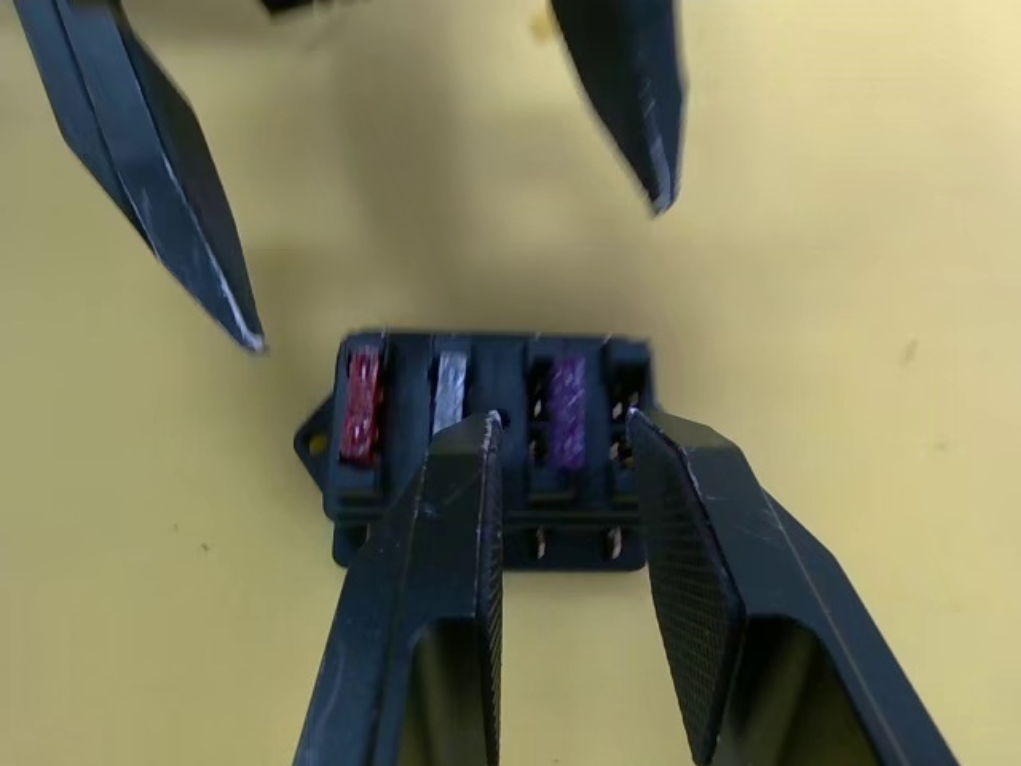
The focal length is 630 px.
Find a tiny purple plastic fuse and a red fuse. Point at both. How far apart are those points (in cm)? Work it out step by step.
Tiny purple plastic fuse: pixel (568, 371), depth ~ 12.2 cm
Red fuse: pixel (359, 434), depth ~ 11.7 cm
Difference in the image plane ~ 4.1 cm
Depth difference = 12.2 - 11.7 = 0.5 cm
Distance = sqrt(difference in the image plane**2 + depth difference**2) = sqrt(4.1**2 + 0.5**2) = 4.1 cm
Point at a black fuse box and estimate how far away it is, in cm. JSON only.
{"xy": [568, 517], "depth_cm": 11.6}
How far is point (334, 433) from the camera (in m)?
0.119
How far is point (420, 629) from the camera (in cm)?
5.8
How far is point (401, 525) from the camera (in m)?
0.068
